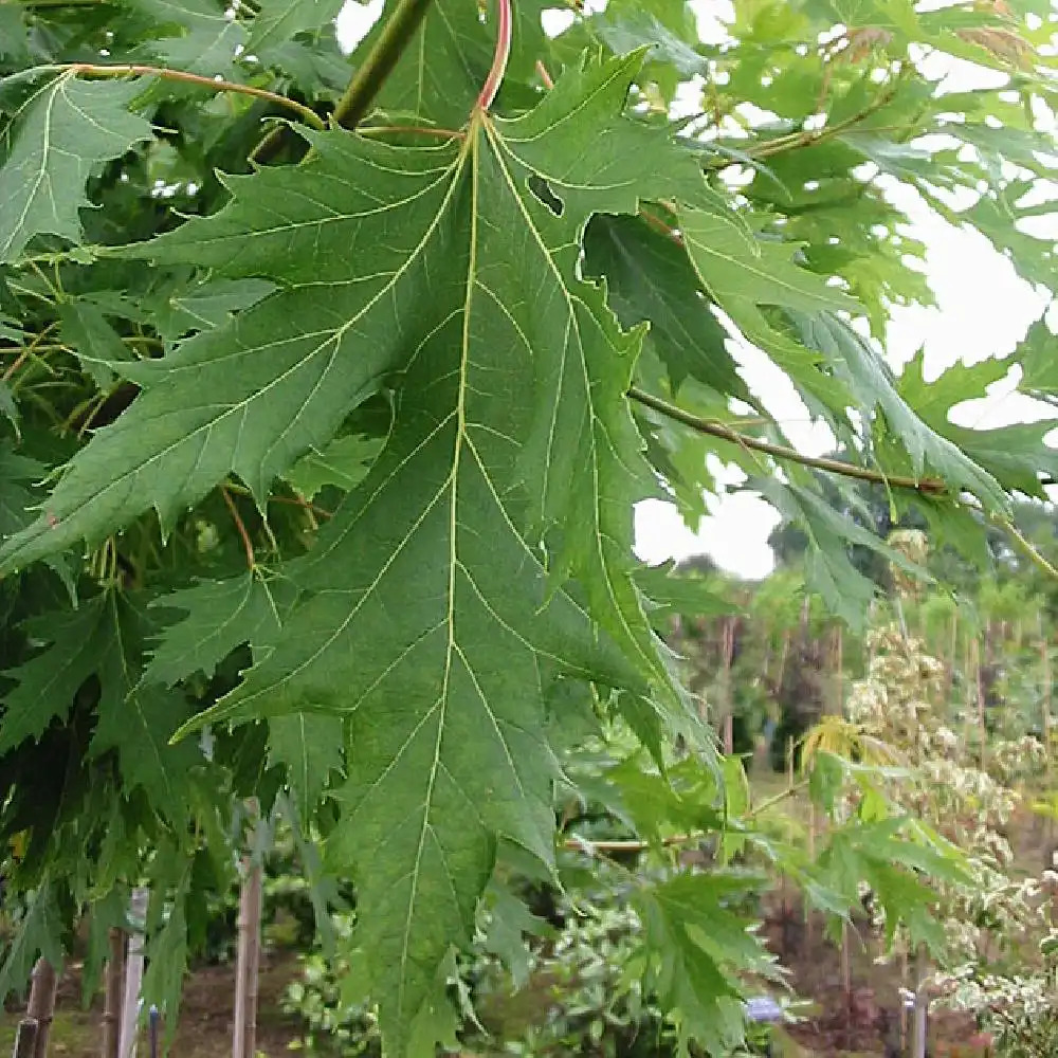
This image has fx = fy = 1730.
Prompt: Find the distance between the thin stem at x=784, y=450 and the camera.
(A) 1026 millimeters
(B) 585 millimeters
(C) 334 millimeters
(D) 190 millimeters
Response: (B)

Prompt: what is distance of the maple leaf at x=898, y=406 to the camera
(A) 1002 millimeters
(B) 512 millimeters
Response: (B)

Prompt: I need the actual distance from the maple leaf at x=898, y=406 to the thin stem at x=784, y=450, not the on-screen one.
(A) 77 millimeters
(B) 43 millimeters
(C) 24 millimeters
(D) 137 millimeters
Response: (A)

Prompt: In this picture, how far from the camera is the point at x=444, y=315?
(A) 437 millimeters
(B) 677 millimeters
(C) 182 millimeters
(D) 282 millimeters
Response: (A)

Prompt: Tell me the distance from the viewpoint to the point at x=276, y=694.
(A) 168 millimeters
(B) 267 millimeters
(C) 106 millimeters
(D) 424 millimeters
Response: (D)

